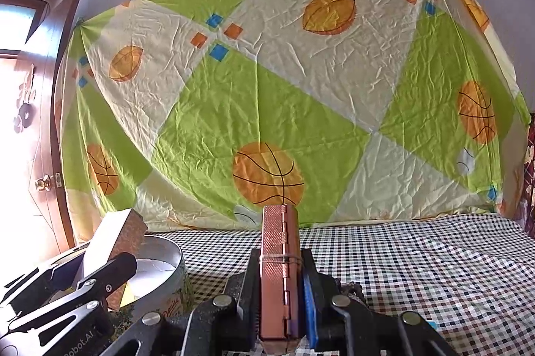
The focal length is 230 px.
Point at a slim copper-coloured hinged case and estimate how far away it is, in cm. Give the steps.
Pixel: (279, 268)
Opposite edges: (260, 279), (300, 279)
Span in pixels = 300 - 260 = 40 px
True span ~ 1.7 cm
Depth = focal length * true span / span in pixels = 230 * 1.7 / 40 = 9.8 cm
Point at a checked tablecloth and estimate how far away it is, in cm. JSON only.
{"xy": [447, 276], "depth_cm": 26.2}
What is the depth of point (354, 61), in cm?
42.9
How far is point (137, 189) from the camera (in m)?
0.570
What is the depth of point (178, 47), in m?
0.463
